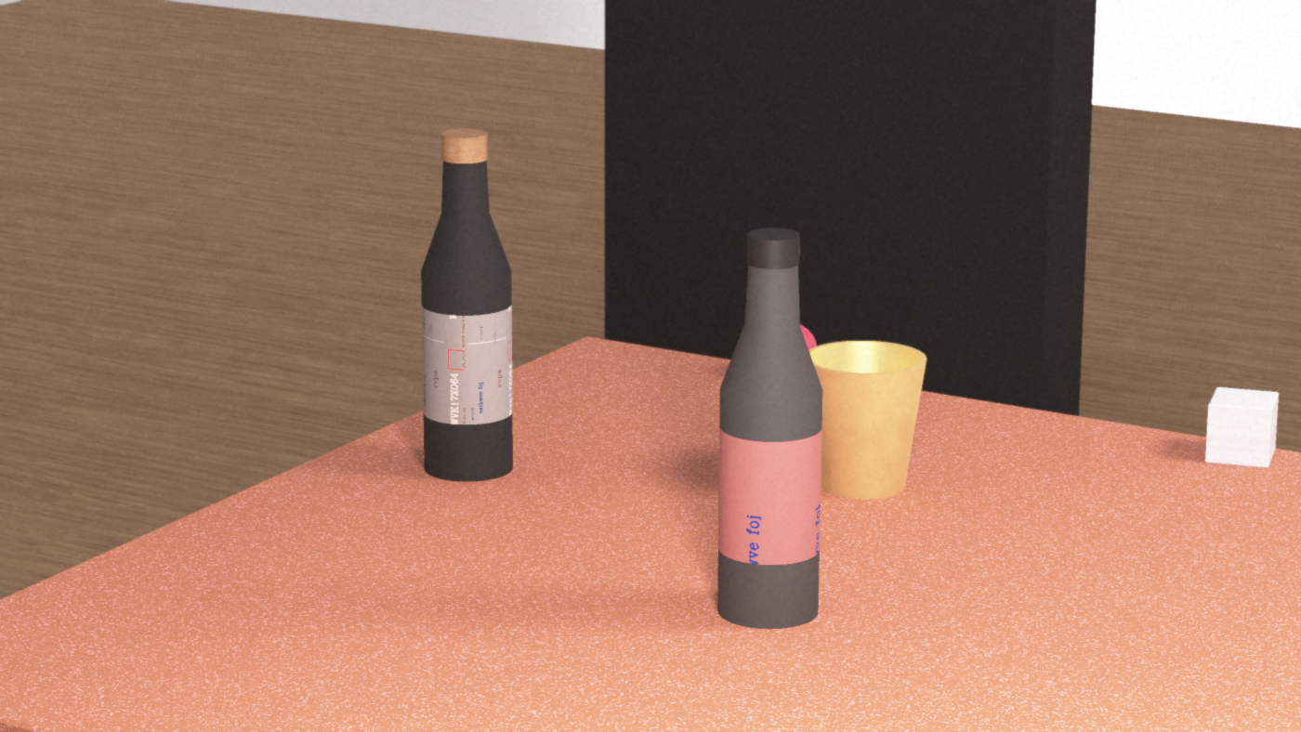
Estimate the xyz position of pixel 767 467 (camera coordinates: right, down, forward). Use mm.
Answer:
(67, 59, 1858)

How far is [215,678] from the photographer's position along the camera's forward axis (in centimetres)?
180.7

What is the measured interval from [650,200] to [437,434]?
2656mm

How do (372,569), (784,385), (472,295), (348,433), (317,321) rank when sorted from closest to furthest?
(784,385)
(372,569)
(472,295)
(348,433)
(317,321)

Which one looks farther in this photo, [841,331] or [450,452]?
[841,331]

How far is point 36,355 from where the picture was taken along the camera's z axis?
4.99 m

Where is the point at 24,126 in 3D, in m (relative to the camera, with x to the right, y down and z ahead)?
(-1.289, -0.493, 6.620)

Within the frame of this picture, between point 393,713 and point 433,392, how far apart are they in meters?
0.42

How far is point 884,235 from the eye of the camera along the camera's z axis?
4.60 m

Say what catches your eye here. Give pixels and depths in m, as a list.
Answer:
- block (1241, 427): 2.178 m
- cup (867, 415): 2.091 m

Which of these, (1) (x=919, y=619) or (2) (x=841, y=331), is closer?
(1) (x=919, y=619)

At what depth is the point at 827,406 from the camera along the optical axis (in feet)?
6.89

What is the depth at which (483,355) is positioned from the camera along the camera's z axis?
83.66 inches

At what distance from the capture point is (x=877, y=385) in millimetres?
2082

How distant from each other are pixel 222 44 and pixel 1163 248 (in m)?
2.71

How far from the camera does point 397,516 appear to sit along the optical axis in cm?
207.7

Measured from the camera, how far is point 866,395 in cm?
208.5

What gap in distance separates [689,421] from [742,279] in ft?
8.08
